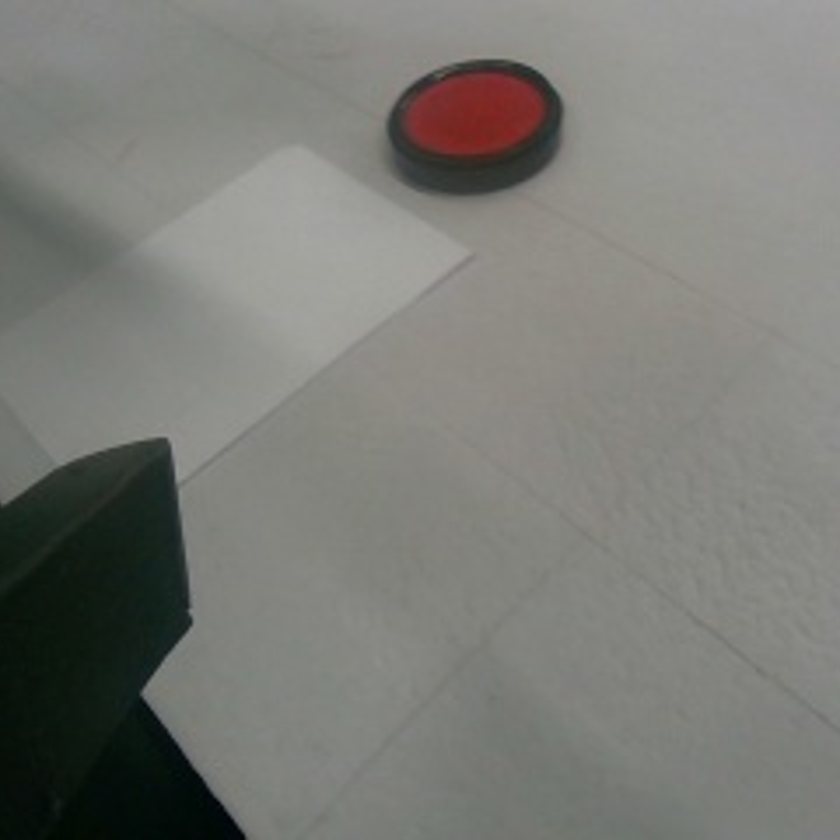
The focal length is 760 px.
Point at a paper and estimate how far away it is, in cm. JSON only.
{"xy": [222, 323], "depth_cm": 26.2}
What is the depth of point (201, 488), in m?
0.23
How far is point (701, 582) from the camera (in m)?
0.20
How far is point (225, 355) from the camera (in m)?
0.25
